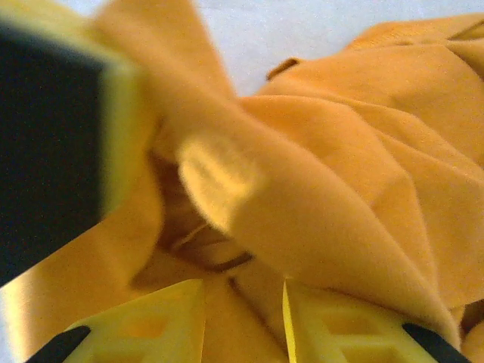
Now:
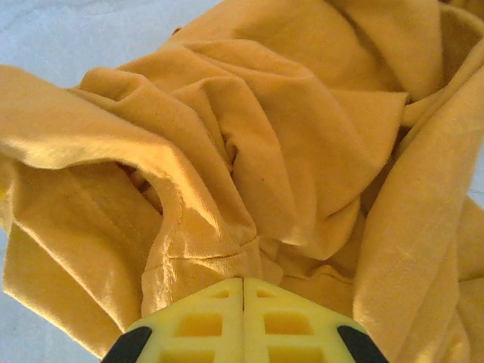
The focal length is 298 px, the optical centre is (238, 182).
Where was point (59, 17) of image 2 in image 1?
out of view
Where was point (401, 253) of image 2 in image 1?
out of view
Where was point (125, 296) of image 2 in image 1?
out of view
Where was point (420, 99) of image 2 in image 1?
out of view
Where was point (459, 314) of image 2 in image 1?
out of view
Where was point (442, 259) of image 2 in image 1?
out of view
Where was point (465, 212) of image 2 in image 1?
out of view
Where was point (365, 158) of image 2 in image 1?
out of view
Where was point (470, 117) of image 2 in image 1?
out of view
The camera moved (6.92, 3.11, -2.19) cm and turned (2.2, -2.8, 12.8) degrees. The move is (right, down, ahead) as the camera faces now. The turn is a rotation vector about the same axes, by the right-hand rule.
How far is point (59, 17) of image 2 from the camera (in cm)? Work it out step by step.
Same point in image 1: out of view, so can't triangulate
Depth by eye: about 28.1 cm
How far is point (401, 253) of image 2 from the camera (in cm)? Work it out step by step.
Same point in image 1: out of view, so can't triangulate
Depth by eye: about 15.2 cm
